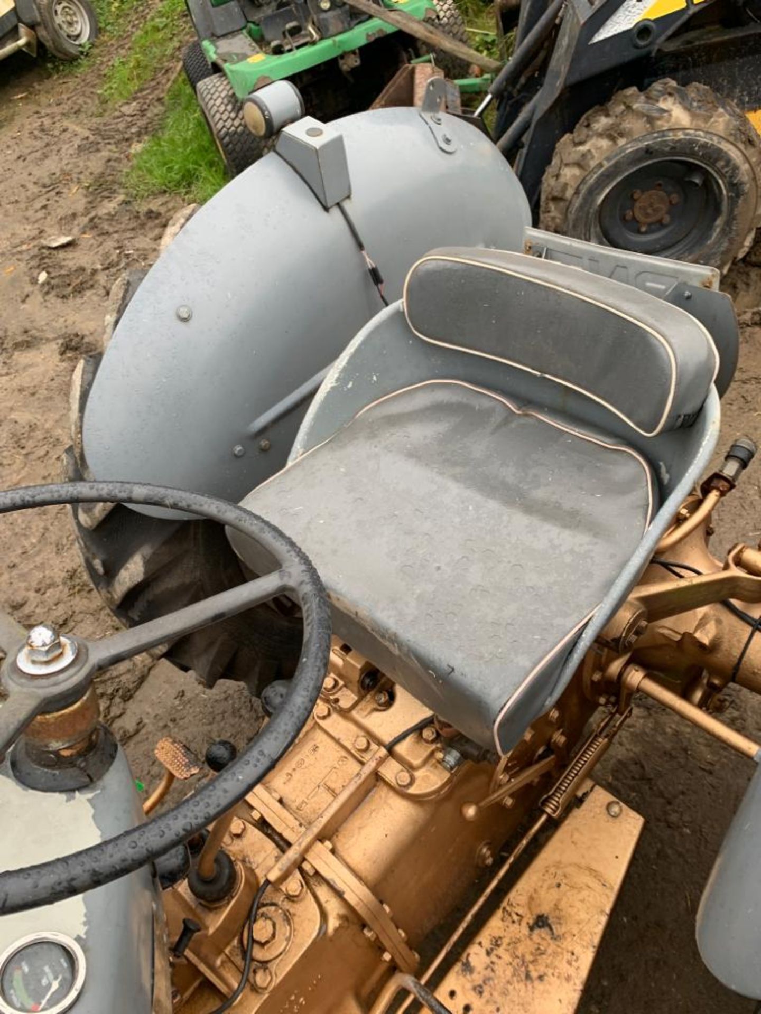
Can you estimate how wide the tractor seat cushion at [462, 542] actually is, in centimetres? About 41.5 cm across.
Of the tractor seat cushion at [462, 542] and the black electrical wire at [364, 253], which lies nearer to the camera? The tractor seat cushion, it seems.
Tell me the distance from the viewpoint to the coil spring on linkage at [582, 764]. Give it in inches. Approximately 67.7 in.
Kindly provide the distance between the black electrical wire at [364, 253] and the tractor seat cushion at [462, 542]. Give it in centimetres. That's roughly 45.2 cm.
